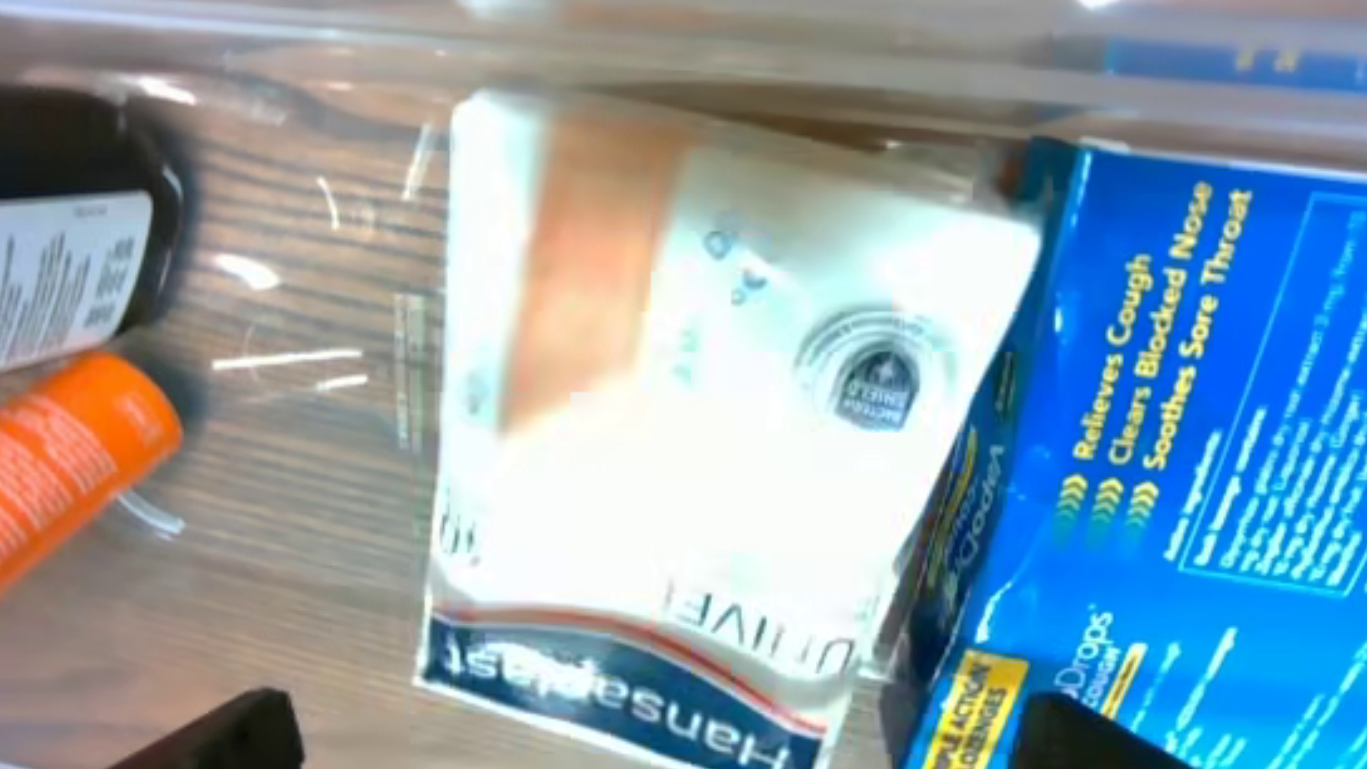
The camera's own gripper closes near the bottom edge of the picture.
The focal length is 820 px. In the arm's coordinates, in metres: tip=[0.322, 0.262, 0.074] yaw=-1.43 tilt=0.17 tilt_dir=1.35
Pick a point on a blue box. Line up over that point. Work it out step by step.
Blue box: pixel (1189, 569)
Spot straight below the gripper: (680, 574)
Gap right in the picture ≈ 0.076 m
Gap up in the picture ≈ 0.005 m
Picture right, in the arm's axes = (cos(yaw), sin(yaw)) = (cos(-1.43), sin(-1.43)) = (0.140, -0.990)
Picture up, in the arm's axes = (-sin(yaw), cos(yaw)) = (0.990, 0.140)
Move = gap right · picture right + gap up · picture up = 0.076 · (0.140, -0.990) + 0.005 · (0.990, 0.140) = (0.016, -0.075) m
Goal = tip + move = (0.322, 0.262) + (0.016, -0.075) = (0.338, 0.187) m
Length of the move = √(0.016² + (-0.075)²) = 0.077 m
Lined up before the move (within 0.02 m)? 0.077 ≥ 0.02, so no
